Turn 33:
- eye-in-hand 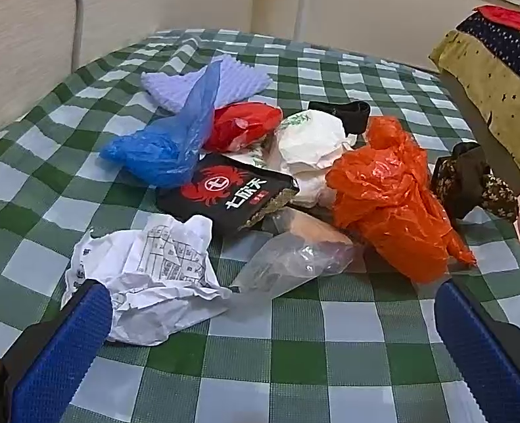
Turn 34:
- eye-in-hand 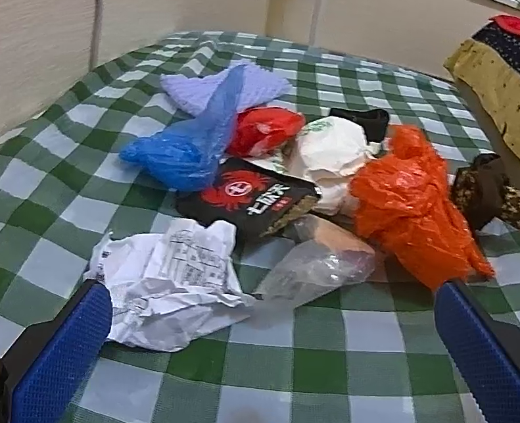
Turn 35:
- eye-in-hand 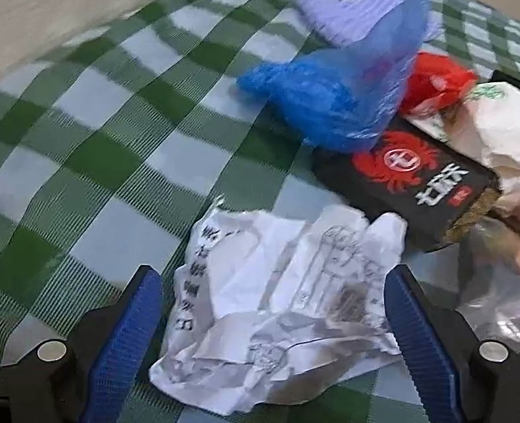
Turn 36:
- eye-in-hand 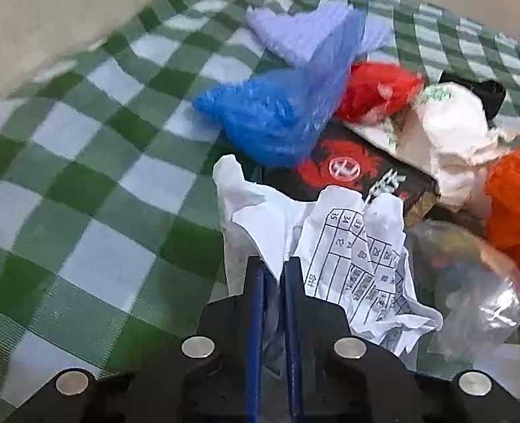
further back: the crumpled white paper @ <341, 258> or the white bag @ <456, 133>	the white bag
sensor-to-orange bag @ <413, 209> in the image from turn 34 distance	0.229 m
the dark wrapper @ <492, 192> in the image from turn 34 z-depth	0.264 m
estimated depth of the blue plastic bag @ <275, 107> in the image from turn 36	0.214 m
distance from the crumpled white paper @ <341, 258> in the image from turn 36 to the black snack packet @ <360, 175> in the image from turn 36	0.087 m
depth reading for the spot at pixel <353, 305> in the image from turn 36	0.132 m
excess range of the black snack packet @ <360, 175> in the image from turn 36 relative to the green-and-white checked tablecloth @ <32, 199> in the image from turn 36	0.044 m
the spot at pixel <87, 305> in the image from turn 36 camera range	0.147 m
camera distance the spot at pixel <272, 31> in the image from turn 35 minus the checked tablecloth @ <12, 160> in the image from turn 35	0.111 m
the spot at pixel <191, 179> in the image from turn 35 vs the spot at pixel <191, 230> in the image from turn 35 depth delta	0.029 m
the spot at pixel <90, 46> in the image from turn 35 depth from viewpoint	0.199 m
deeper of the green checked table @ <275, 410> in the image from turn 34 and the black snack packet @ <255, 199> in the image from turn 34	the black snack packet
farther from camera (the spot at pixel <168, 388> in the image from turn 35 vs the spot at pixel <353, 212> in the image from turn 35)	the spot at pixel <353, 212> in the image from turn 35
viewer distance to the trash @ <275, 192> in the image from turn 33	0.270 m
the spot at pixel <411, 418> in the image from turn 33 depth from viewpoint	0.170 m
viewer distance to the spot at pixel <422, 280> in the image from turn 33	0.229 m
